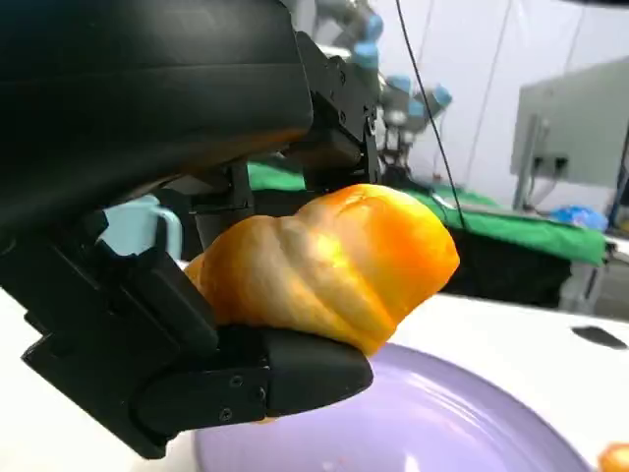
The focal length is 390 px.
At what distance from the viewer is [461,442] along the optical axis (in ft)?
0.76

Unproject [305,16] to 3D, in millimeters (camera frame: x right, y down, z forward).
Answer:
(-58, -881, 1524)

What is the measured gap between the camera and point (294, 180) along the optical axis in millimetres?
834

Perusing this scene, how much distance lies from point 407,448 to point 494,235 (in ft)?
2.28

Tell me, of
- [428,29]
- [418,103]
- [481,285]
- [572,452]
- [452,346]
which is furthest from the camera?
[428,29]

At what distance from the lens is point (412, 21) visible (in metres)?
1.96

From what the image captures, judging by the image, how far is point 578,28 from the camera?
204.8 cm

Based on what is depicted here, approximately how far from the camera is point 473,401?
262 mm

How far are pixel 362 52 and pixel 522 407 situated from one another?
105.9cm

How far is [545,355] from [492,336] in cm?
5.2

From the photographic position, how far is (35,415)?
20.4 cm

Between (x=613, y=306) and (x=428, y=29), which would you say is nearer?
(x=613, y=306)

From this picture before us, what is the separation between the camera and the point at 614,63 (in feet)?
3.99

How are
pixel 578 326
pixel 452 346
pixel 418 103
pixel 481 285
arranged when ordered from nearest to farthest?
pixel 452 346, pixel 578 326, pixel 481 285, pixel 418 103

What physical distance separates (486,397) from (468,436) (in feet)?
0.11

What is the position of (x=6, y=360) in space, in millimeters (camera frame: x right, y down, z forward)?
(-200, 79, 245)

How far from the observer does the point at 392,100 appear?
116.2 centimetres

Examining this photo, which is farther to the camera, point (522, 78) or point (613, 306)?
point (522, 78)

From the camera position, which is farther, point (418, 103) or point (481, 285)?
point (418, 103)

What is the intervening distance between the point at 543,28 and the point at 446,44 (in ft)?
1.76

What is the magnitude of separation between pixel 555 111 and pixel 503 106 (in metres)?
0.73

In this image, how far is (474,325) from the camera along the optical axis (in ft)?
1.44

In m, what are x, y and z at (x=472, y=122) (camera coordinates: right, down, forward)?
(0.831, -0.630, 2.100)
